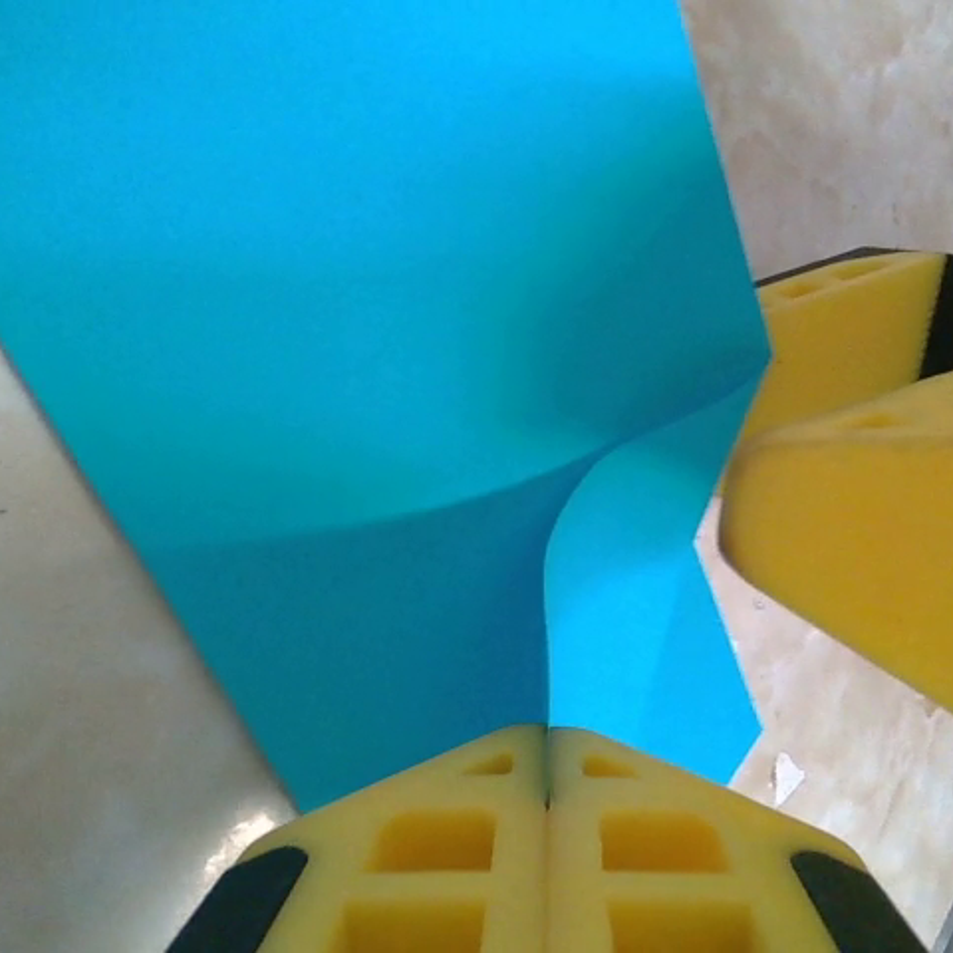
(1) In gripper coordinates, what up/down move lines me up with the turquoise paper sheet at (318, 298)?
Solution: Shift 4.8 cm up.
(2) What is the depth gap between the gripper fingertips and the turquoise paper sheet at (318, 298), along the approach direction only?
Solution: Still 3.6 cm.
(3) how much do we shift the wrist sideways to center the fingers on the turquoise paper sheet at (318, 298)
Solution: Maybe 3.1 cm left.
